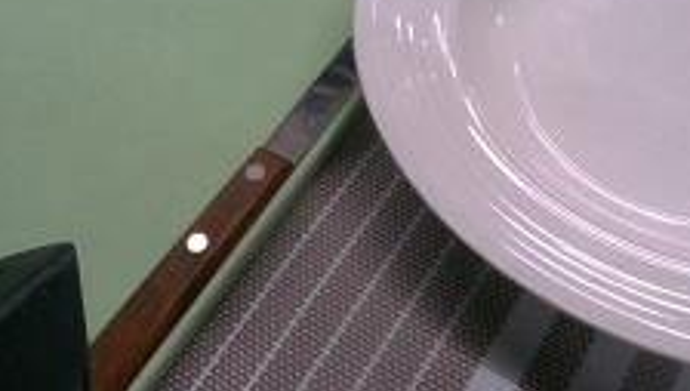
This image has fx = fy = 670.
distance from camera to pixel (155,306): 18 cm
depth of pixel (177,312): 18 cm
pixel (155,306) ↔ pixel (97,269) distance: 3 cm
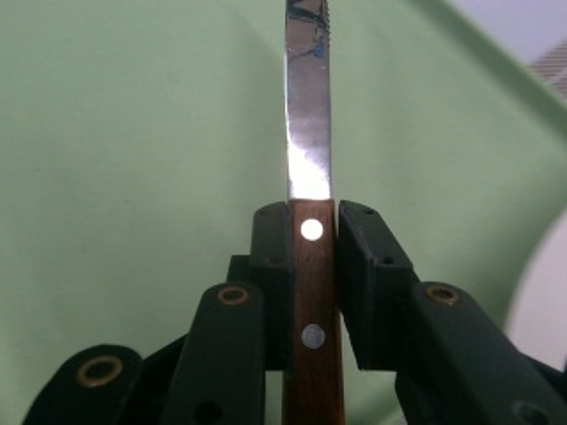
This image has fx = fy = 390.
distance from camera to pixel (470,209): 16 cm
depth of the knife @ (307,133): 10 cm
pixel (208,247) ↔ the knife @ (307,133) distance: 8 cm
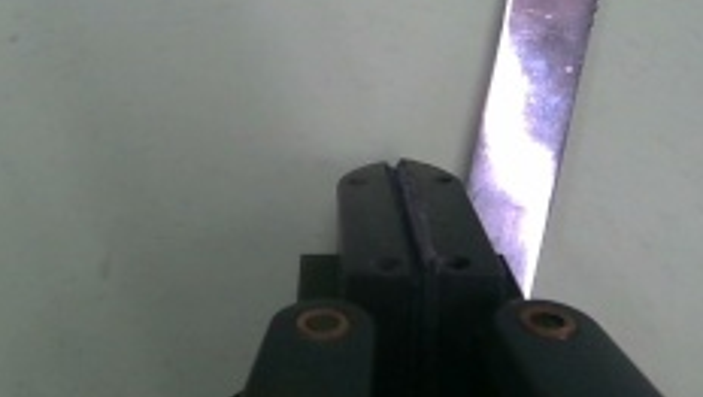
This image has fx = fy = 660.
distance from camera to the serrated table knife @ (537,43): 11 cm
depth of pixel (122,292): 11 cm
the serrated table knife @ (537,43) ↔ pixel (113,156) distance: 8 cm
